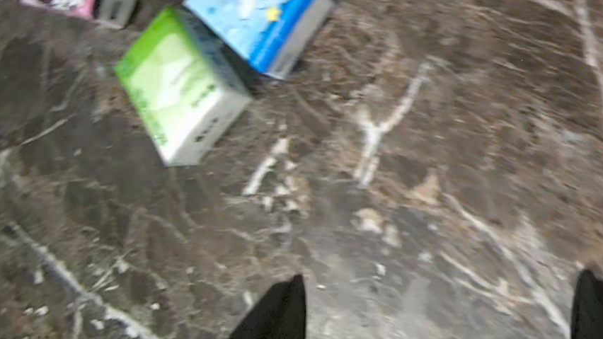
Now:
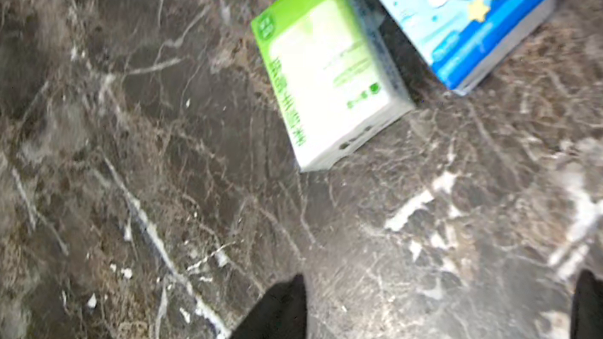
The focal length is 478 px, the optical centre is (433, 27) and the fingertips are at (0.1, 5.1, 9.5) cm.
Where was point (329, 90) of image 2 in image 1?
[178, 98]
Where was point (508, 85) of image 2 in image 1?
[313, 64]
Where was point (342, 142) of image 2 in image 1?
[195, 135]
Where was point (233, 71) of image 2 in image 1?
[112, 115]
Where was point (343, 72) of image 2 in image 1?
[186, 83]
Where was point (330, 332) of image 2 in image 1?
[215, 288]
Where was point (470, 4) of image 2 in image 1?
[267, 11]
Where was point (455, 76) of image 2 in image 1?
[264, 63]
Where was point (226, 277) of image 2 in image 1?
[128, 280]
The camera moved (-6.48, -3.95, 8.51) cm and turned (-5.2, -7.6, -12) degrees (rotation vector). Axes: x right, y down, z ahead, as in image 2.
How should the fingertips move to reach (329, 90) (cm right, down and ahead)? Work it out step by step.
In image 1: (178, 98)
Lens distortion: small
Corrected for the turn = (178, 98) rotated by (5.2, 7.6, 12) degrees = (251, 7)
Shift in y = 7 - 90 = -83 px
Pixels from centre = 7 - 27 = -20 px
Depth = (focal length * move down - pixels from centre * move ahead) / shift = (478 * (-3.95) - (-20) * 8.51) / (-83) = (-1888.1 - (-170.2)) / (-83) = -1717.9 / (-83) = 20.7 cm
Right of the camera ~ -4.5 cm
Down from the camera ~ 2.5 cm
Offset = (right, down, depth) - fingertips = (-4.5, 2.5, 20.7) - (0.1, 5.1, 9.5) = (-4.6, -2.6, 11.2) cm
Between the fingers? no
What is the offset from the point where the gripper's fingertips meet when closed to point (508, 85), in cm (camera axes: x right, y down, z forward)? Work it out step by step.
In image 1: (313, 64)
Lens distortion: small
Corrected for the turn = (313, 64) rotated by (5.2, 7.6, 12) degrees = (378, 2)
Shift in x = 378 - 508 = -130 px
Pixels from centre = 378 - 433 = -55 px
Depth = (focal length * move right - pixels from centre * move ahead) / shift = (478 * (-6.48) - (-55) * 8.51) / (-130) = (-3097.44 - (-468.05)) / (-130) = -2629.39 / (-130) = 20.2 cm
Right of the camera ~ 3.2 cm
Down from the camera ~ 2.3 cm
Offset = (right, down, depth) - fingertips = (3.2, 2.3, 20.2) - (0.1, 5.1, 9.5) = (3.1, -2.8, 10.7) cm
Between the fingers? no
